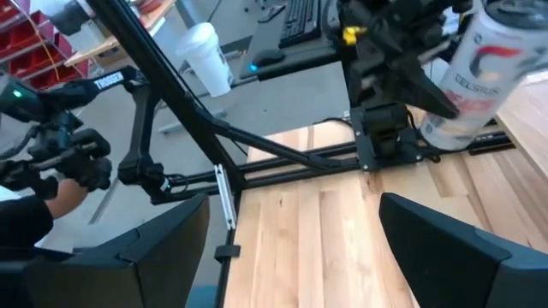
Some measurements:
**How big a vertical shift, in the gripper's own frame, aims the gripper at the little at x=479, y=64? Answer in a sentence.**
Nudge it 4.7 cm up.

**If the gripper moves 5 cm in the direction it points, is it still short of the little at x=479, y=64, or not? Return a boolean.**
true

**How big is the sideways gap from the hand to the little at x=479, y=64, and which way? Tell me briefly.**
About 15.2 cm right.

